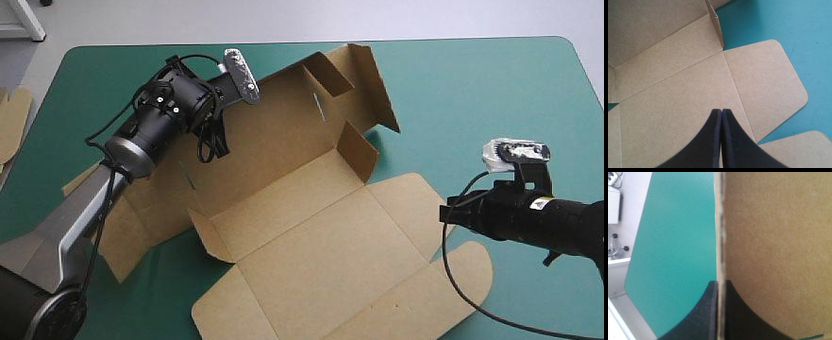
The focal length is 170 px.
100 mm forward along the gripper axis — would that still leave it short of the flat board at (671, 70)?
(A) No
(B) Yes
(B) Yes
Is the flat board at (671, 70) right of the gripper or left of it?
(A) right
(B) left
(B) left
